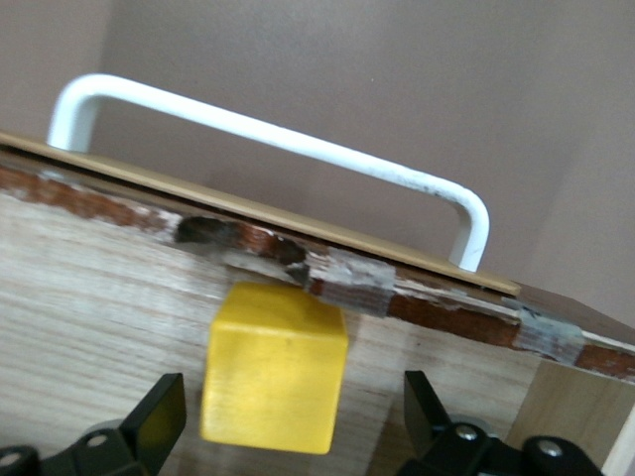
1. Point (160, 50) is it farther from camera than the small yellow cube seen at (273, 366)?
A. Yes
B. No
A. Yes
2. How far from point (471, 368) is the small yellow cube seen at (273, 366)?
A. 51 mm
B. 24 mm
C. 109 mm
C. 109 mm
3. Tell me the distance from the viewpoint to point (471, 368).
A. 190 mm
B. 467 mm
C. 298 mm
A. 190 mm
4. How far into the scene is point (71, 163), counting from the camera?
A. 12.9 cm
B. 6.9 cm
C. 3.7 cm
A. 12.9 cm
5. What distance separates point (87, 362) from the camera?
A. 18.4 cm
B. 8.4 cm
A. 18.4 cm
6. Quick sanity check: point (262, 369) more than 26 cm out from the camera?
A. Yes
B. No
B. No
